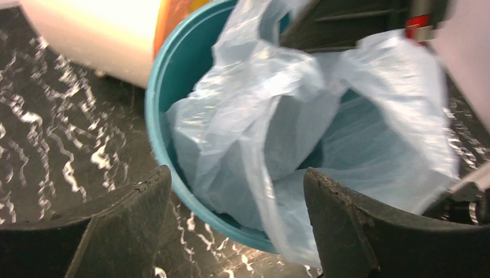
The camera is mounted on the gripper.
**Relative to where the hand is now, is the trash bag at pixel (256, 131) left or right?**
Right, I think.

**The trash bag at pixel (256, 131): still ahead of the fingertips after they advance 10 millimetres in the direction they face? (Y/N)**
Y

